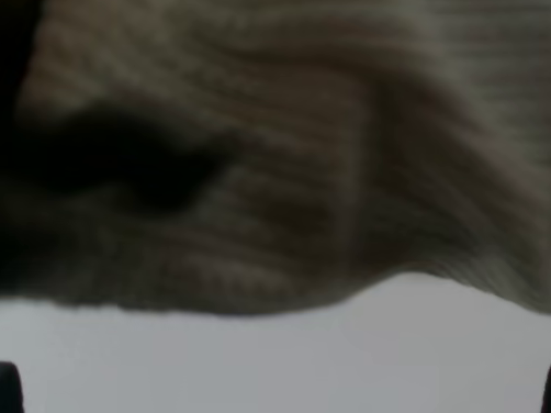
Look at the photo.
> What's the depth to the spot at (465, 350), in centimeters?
about 41.9 cm
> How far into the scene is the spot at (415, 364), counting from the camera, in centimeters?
about 41.1 cm
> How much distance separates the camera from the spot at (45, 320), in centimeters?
about 41.8 cm
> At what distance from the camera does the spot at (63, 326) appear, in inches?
about 16.4 in
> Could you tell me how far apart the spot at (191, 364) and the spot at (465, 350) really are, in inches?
about 6.7 in
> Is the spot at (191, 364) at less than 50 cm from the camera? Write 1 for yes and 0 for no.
1
